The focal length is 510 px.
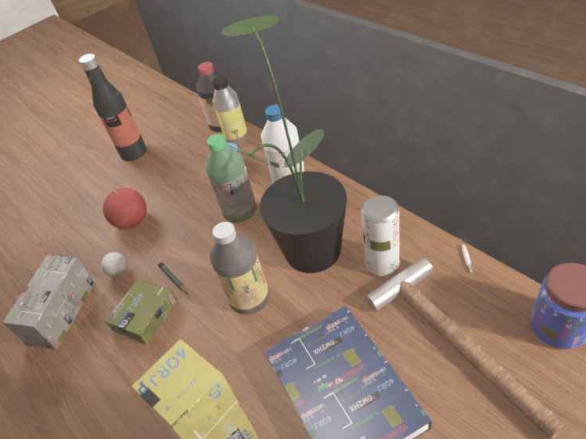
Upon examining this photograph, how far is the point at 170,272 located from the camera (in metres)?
0.872

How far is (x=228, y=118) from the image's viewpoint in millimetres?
1043

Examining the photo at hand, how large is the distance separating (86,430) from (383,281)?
48.0cm

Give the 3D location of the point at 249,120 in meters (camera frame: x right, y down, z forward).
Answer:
(-0.154, -0.351, 1.821)

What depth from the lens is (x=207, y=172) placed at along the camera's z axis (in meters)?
0.863

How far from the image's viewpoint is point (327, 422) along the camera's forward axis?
638 mm

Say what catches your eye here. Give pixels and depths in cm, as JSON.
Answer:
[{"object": "ball", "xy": [114, 264], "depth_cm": 86.3}, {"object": "bottle", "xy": [113, 112], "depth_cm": 102.3}]

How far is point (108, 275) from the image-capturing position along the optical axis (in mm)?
876

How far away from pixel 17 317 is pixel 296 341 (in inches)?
16.81

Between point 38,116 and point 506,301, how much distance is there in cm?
116.8

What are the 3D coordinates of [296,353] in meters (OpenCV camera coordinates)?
(0.005, 0.185, 0.709)

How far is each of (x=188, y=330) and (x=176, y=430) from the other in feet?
0.970

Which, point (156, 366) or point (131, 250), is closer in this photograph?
point (156, 366)

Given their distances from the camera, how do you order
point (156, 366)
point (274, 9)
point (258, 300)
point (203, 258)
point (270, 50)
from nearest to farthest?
1. point (156, 366)
2. point (258, 300)
3. point (203, 258)
4. point (274, 9)
5. point (270, 50)

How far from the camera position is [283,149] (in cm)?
89.4

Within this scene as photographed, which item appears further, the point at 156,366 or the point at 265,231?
the point at 265,231

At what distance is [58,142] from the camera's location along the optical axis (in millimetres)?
1206

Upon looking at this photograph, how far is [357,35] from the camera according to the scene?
116.6cm
